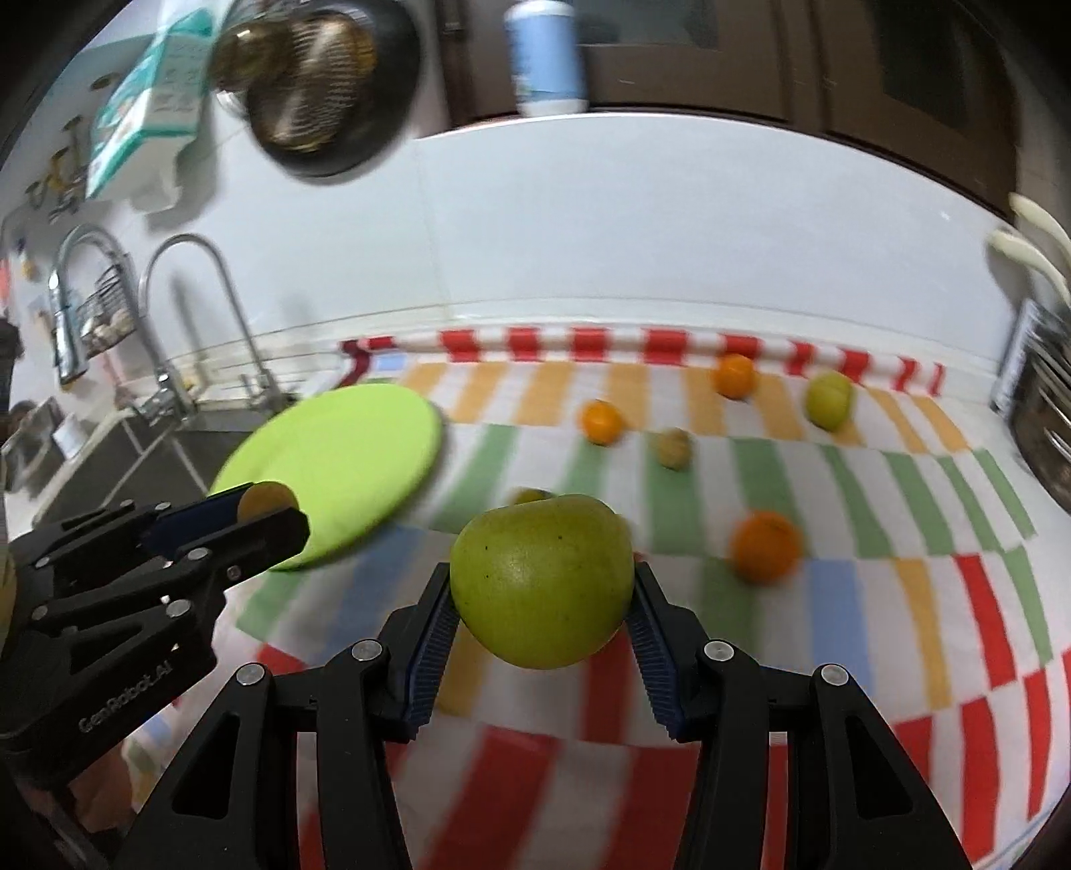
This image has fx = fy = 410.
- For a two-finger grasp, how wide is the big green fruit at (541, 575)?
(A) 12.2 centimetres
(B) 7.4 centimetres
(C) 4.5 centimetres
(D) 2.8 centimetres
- C
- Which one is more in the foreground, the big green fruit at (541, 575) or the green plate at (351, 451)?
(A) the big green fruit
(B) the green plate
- A
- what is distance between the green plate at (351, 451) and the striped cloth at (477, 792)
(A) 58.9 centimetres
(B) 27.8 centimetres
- B
